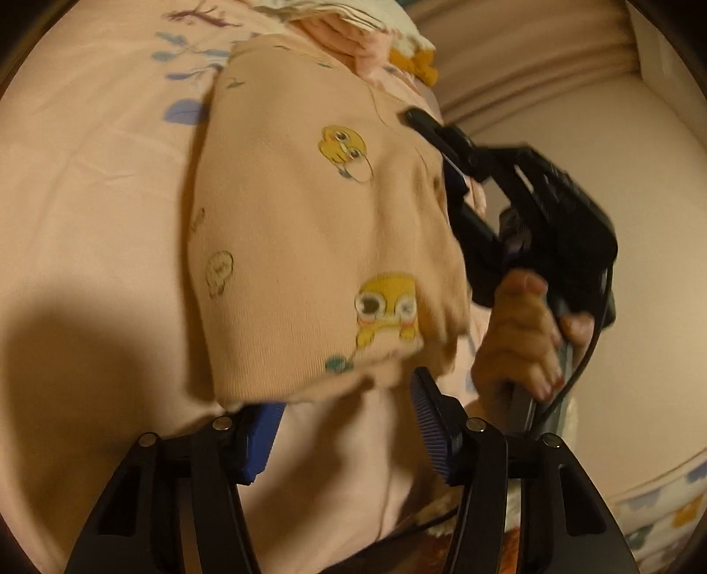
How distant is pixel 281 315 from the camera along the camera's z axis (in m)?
0.08

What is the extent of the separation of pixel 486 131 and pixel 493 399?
1.83m

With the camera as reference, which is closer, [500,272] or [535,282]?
[535,282]

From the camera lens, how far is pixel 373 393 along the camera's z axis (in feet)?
0.50

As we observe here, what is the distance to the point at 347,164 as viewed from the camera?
9.8 centimetres

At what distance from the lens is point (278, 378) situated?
0.257 ft

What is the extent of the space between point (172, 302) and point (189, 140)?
0.09m

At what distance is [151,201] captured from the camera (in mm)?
82

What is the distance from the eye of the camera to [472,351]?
315 millimetres

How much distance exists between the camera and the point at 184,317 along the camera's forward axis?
8.5 centimetres

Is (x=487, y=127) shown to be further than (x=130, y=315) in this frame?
Yes

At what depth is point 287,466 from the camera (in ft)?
0.32

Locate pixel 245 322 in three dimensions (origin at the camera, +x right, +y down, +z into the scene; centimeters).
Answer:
(-3.2, 0.6, 7.7)

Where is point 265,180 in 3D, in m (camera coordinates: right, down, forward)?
(-0.028, -0.040, 0.080)

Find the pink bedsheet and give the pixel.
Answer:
(89, 186)

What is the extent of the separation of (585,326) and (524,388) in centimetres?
6.3

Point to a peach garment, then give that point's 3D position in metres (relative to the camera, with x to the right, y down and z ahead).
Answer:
[309, 247], at (-0.014, -0.018, 0.086)

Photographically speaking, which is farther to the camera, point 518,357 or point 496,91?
point 496,91

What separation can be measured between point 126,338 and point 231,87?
0.13 m
